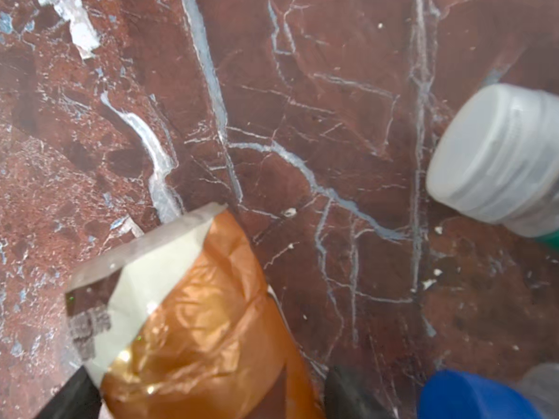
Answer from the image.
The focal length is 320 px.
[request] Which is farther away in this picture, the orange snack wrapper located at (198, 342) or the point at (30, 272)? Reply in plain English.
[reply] As for the orange snack wrapper located at (198, 342) and the point at (30, 272), the farther away is the point at (30, 272).
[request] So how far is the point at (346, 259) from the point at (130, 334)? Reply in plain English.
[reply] The distance from the point at (346, 259) to the point at (130, 334) is 9.4 cm.
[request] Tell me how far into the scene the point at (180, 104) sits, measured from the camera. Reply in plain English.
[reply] The depth at the point at (180, 104) is 13.4 cm.
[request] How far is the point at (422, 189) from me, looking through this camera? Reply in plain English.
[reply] Seen from the camera, the point at (422, 189) lies at a depth of 14.5 cm.
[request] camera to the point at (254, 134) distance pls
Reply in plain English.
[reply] From the viewpoint of this photo, the point at (254, 134) is 13.7 cm away.
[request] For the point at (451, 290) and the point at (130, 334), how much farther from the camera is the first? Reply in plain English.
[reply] From the viewpoint, the point at (451, 290) is farther than the point at (130, 334) by approximately 7.9 cm.
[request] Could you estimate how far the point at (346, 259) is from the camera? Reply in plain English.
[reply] In this image, the depth of the point at (346, 259) is roughly 13.9 cm.
